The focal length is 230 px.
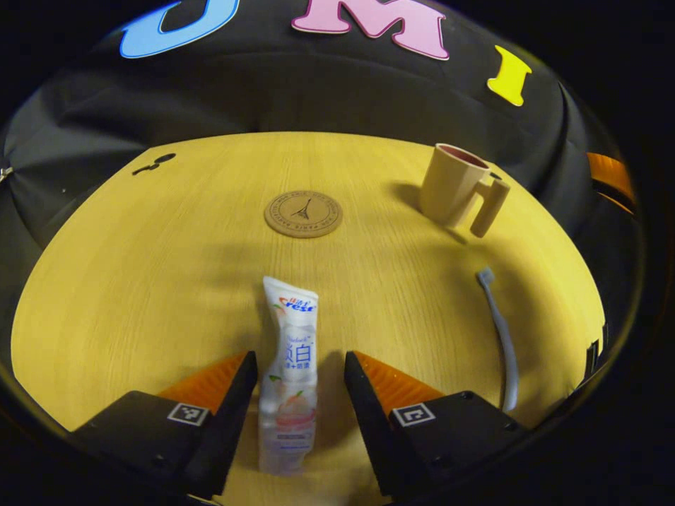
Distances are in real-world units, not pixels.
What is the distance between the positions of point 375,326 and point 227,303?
0.122 metres

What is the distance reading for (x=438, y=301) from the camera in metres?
0.197

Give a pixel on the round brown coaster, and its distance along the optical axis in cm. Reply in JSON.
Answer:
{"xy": [303, 213], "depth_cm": 25.5}

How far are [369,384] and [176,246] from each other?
0.229 meters

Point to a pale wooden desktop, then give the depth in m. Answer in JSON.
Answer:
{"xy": [147, 281], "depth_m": 0.159}

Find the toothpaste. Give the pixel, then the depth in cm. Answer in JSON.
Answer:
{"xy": [290, 373], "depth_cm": 11.4}

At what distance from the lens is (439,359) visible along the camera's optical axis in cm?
15.6

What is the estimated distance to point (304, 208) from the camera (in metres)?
0.262

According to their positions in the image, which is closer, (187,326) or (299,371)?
(299,371)

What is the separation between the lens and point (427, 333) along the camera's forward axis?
0.173 meters

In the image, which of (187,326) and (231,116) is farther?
(231,116)

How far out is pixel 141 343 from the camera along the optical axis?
0.118 meters

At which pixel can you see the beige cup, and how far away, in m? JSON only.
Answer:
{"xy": [454, 186], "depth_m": 0.236}

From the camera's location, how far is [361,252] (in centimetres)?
22.7

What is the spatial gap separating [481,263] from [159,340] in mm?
348

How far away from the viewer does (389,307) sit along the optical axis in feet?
0.614

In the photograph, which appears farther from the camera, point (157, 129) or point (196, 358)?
point (157, 129)

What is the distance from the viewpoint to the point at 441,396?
8.3 cm

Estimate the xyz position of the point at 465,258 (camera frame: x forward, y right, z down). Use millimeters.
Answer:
(245, 157, 6)

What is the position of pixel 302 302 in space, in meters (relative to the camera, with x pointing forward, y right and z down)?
(0.151, -0.023, 0.039)

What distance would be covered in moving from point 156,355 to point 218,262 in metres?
0.114

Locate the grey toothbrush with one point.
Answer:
[509, 365]
